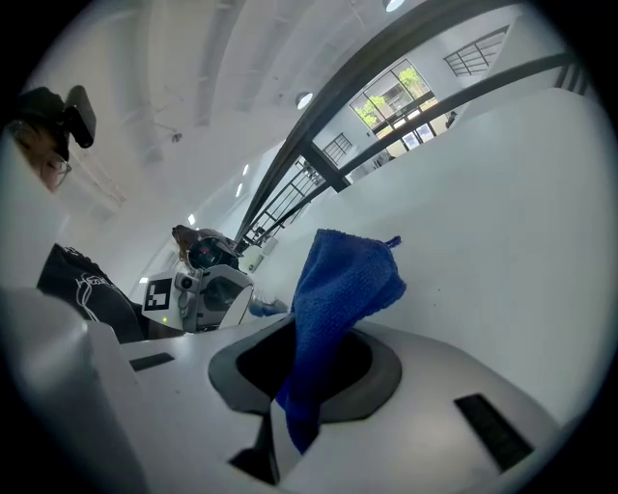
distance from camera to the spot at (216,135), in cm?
276.2 cm
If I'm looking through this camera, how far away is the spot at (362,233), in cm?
23.6 cm
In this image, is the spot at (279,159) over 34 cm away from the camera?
yes
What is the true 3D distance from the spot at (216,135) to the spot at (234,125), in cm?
56.0 cm
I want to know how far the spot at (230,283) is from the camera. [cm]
20.4 cm
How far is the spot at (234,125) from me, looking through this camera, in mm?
2957 mm
